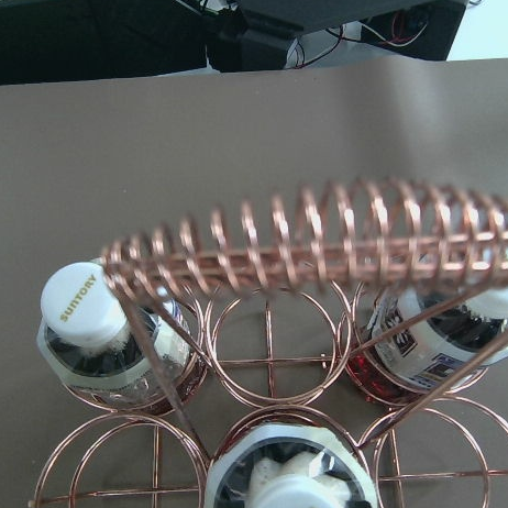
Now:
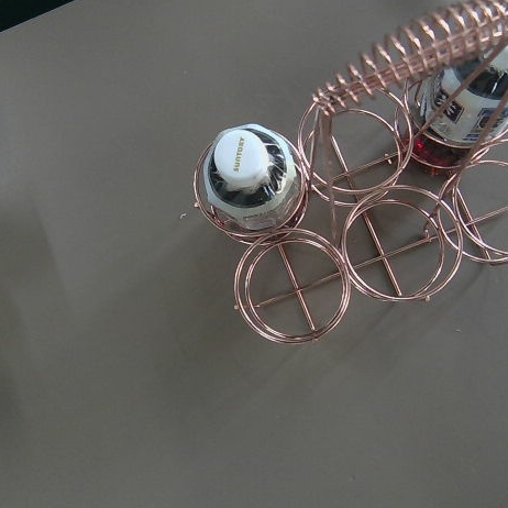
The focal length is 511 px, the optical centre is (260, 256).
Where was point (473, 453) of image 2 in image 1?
out of view
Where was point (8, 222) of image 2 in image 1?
out of view
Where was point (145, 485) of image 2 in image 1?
out of view
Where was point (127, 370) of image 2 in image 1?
out of view
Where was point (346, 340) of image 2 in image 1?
out of view
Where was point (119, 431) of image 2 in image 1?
out of view
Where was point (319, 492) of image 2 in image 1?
out of view
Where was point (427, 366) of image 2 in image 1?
out of view
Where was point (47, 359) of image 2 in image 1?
out of view
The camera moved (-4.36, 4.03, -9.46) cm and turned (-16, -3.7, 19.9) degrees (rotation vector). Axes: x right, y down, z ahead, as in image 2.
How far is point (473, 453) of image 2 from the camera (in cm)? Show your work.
Same point in image 1: out of view, so can't triangulate
Depth by eye ≈ 45.7 cm
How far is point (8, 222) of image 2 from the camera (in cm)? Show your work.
Same point in image 1: out of view, so can't triangulate
Depth by eye ≈ 53.6 cm
